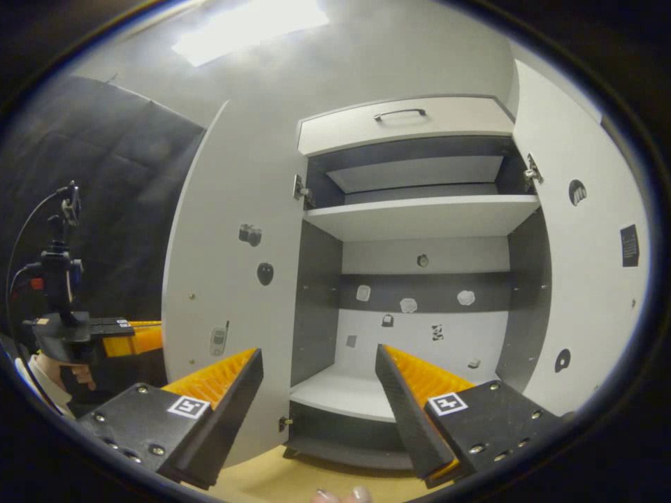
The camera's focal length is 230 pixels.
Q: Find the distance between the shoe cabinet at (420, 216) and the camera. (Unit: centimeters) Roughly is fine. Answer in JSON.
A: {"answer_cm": 39}
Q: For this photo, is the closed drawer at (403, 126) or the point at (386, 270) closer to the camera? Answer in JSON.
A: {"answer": "closed drawer at (403, 126)"}
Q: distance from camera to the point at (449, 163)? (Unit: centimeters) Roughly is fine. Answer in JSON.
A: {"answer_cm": 42}
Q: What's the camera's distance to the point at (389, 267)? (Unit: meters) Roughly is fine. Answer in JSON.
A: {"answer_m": 0.61}
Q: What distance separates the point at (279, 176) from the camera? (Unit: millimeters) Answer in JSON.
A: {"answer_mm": 365}
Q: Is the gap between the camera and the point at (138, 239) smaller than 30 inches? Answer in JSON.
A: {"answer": true}
